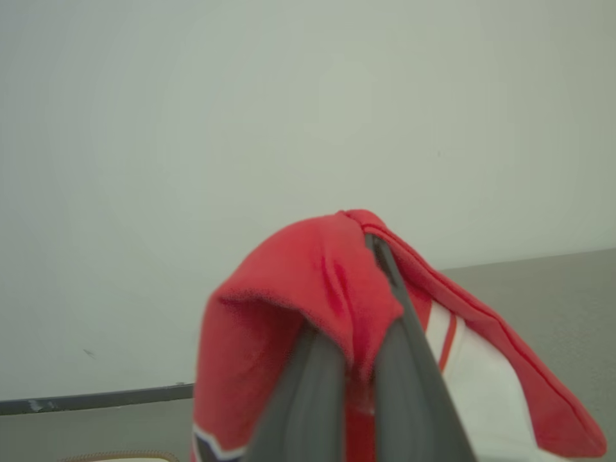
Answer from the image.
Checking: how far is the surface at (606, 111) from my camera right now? 51.4cm
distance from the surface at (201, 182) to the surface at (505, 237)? 61.5cm
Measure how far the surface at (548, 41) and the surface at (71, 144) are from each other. 81.8cm
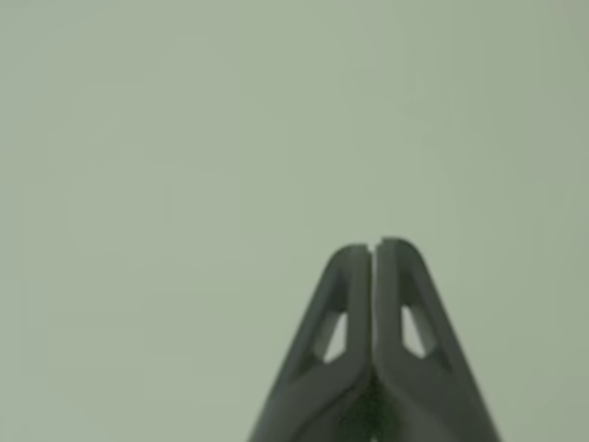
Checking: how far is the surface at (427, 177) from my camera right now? 59.9cm
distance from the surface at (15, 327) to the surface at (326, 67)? 32.2cm
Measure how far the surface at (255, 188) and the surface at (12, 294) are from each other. 20.7cm
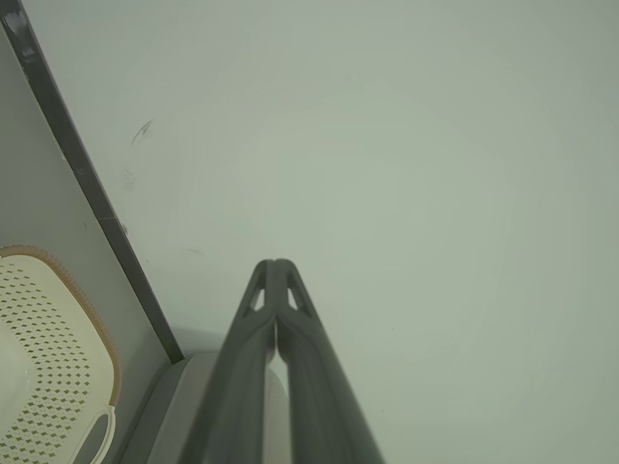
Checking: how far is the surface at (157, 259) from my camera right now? 68.3cm
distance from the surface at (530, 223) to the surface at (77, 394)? 72.2cm
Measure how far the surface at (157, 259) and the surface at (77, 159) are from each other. 25.7cm
